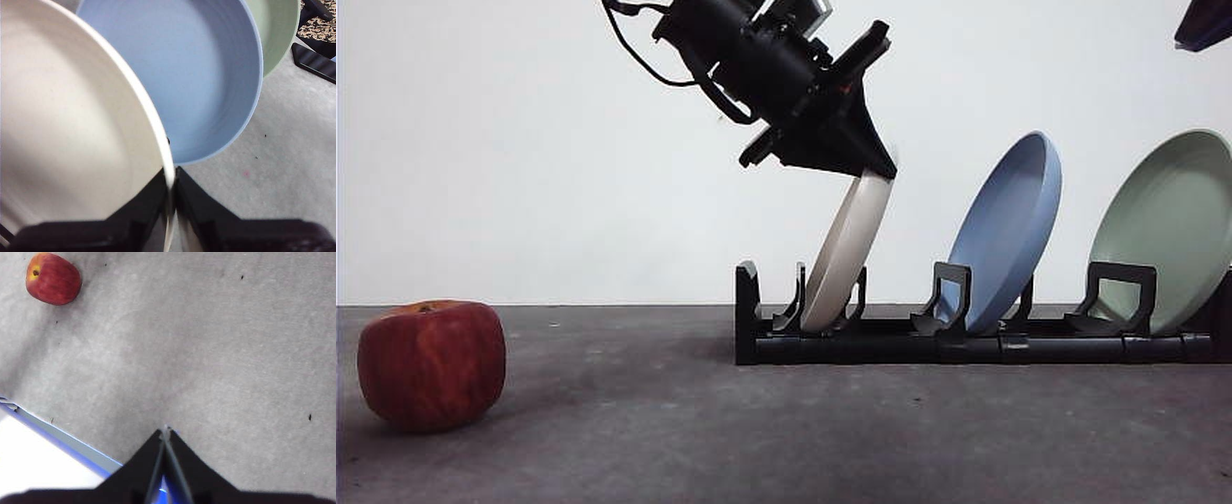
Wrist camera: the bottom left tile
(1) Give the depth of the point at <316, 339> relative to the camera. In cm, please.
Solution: 27.1
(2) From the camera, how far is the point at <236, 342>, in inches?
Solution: 12.1
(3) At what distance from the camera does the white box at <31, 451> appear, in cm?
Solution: 44.4
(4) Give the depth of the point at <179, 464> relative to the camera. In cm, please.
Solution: 9.5
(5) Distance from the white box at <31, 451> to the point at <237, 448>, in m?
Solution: 0.327
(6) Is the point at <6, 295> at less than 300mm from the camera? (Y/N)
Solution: N.
